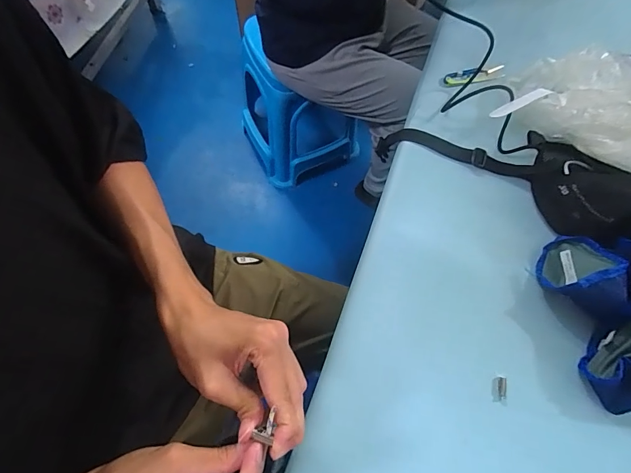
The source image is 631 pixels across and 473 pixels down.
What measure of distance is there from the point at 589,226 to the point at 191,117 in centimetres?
146.0

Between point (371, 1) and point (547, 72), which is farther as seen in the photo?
point (371, 1)

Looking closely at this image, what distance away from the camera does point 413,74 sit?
0.806 metres

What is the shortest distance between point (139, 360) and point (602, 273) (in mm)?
572

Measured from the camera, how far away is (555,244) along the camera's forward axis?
0.512 metres

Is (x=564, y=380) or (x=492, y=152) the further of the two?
(x=492, y=152)

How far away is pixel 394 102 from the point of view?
32.50 inches

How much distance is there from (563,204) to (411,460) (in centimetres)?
40.5

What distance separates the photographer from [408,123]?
1.957 feet

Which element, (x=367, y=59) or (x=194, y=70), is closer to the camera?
(x=367, y=59)

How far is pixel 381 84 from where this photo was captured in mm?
816

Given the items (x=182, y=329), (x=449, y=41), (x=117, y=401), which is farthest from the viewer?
(x=449, y=41)

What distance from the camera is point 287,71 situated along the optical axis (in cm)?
86.7

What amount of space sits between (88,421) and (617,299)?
0.605 m

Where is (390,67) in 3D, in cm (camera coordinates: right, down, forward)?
(16.8, -38.1, 82.9)

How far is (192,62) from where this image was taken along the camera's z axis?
5.289 ft

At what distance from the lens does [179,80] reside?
5.378 feet

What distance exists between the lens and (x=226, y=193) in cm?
139.0

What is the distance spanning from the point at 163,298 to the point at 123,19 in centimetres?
179.8

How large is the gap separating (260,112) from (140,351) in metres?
1.181

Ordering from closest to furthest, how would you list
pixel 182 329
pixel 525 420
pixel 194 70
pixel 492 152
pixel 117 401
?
pixel 182 329
pixel 117 401
pixel 525 420
pixel 492 152
pixel 194 70

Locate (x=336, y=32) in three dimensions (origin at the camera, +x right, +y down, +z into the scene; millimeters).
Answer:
(45, -443, 800)

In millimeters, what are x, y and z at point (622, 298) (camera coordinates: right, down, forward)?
(368, 74, 442)
